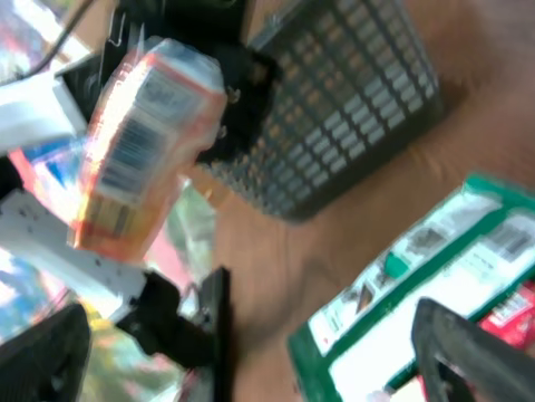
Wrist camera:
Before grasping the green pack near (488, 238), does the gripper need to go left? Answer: No
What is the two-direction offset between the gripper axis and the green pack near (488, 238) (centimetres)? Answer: right 23.0 and down 10.3
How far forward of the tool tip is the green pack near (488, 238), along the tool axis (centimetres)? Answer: 22.3
